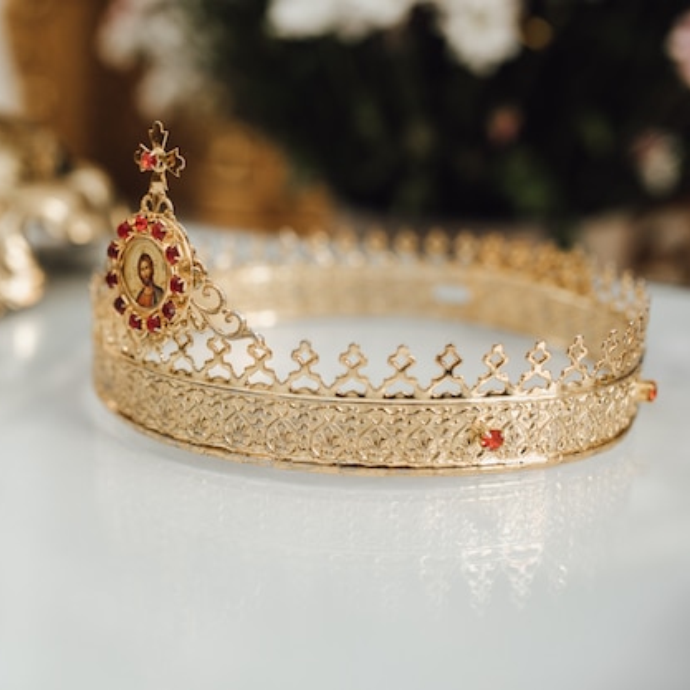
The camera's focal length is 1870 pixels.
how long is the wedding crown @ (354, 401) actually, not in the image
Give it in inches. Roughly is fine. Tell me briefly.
Somewhere around 7in.
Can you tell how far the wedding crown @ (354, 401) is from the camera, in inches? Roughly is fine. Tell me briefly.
23in or so.
